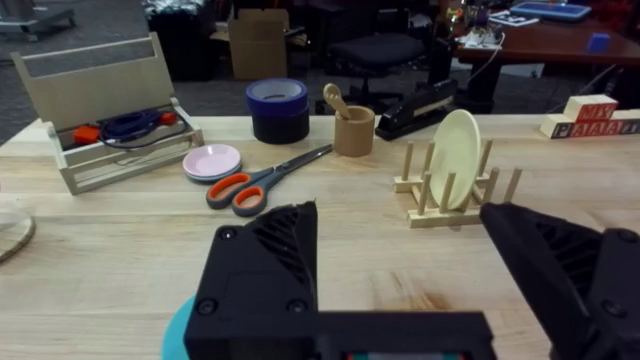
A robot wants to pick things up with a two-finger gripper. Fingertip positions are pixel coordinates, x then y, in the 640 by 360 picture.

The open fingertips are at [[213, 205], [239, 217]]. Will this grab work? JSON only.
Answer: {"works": false, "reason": "too_narrow"}

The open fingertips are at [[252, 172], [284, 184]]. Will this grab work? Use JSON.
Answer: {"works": true}

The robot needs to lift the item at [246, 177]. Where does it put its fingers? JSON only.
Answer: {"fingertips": [[202, 199], [269, 207]]}

